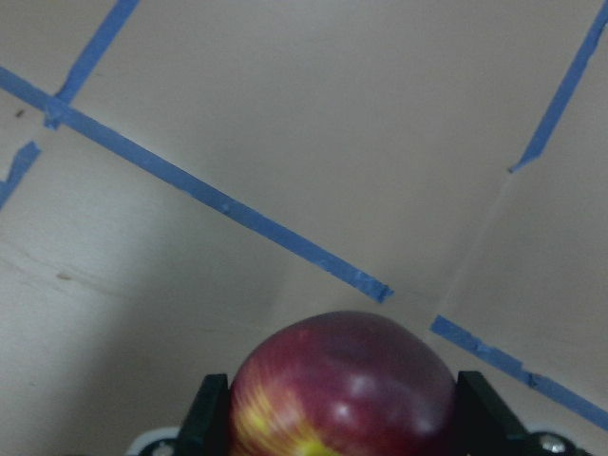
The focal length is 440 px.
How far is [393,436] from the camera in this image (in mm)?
133

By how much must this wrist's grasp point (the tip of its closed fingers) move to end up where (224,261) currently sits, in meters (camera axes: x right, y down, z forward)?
(-0.056, -0.040, 0.077)

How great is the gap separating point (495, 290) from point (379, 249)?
0.07 metres

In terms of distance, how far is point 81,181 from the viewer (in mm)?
232

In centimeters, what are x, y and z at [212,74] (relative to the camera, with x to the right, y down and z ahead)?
(-5.2, -8.6, 24.3)

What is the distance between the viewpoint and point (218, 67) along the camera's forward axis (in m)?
0.24

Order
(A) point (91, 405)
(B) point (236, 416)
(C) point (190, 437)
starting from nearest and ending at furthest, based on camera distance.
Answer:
1. (C) point (190, 437)
2. (B) point (236, 416)
3. (A) point (91, 405)

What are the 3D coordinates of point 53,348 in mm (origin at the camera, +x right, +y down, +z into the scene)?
(-129, 61, 225)

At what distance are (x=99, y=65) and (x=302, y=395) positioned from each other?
0.20 m

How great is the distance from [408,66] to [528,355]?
0.18m

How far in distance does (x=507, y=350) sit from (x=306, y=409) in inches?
6.50

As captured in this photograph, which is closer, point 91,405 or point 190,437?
point 190,437

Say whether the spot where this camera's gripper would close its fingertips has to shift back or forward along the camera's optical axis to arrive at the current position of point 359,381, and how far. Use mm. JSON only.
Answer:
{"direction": "back", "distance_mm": 24}

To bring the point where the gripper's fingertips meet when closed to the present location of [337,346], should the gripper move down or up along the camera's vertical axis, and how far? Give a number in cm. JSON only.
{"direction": "up", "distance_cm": 2.0}

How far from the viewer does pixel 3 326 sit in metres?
0.22

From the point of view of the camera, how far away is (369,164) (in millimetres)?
250

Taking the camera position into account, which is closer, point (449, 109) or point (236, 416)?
point (236, 416)

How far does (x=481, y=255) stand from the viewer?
0.834 feet

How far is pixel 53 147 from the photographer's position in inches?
9.10

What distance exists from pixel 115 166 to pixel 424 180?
0.17 metres

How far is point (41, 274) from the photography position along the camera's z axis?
0.743 feet

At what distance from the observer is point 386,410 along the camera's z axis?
0.13m

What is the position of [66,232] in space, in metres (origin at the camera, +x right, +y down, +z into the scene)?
(-0.125, 0.001, 0.229)

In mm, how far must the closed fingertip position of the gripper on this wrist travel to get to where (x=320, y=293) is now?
85

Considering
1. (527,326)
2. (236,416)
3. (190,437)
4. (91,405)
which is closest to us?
(190,437)

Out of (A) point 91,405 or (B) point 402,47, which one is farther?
(B) point 402,47

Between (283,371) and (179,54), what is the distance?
18.5cm
